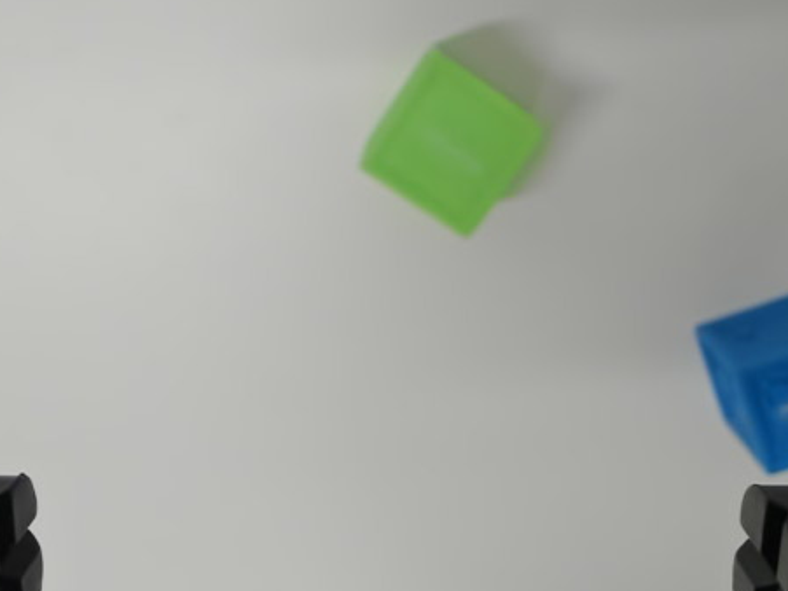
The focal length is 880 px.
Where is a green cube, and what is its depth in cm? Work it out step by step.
Position in the image: (453, 144)
Edge pixels: (394, 105), (511, 183)
Span in pixels = sqrt((511 - 394)^2 + (183 - 105)^2) = 141 px
True span ≈ 5.6 cm
Distance = focal length * true span / span in pixels = 880 * 5.6 / 141 = 35.0 cm
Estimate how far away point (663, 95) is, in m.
0.387
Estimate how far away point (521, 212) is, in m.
0.403
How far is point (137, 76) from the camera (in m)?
0.389
